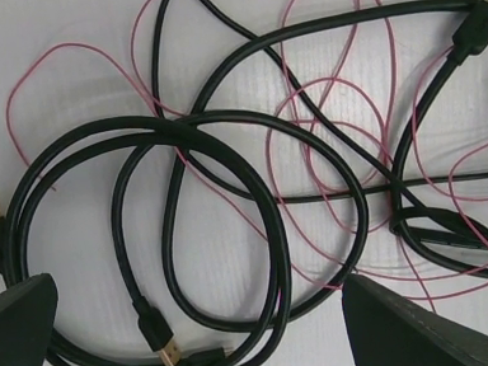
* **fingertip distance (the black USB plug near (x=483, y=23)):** 17.9 cm
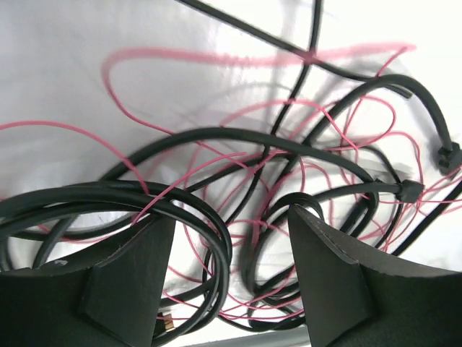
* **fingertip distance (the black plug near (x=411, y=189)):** 13.1 cm
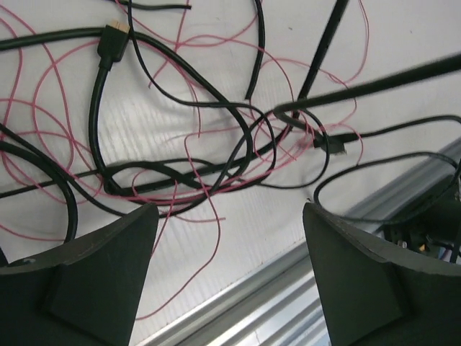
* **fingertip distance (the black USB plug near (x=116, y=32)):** 13.5 cm
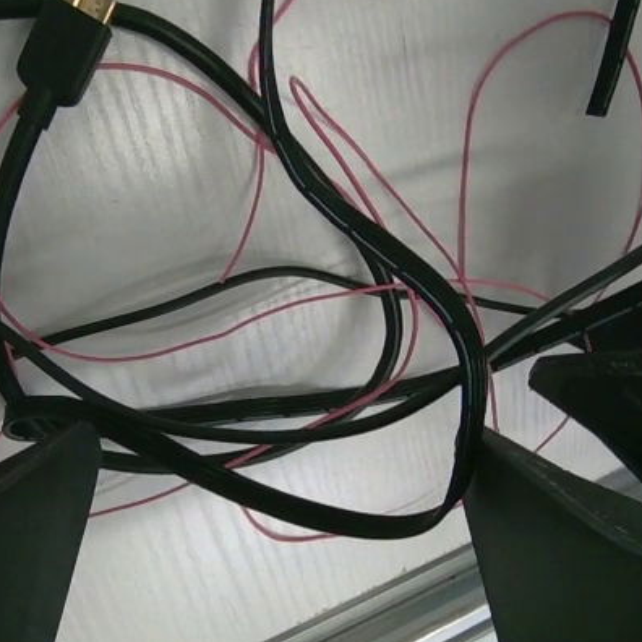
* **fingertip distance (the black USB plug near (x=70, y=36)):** 10.1 cm
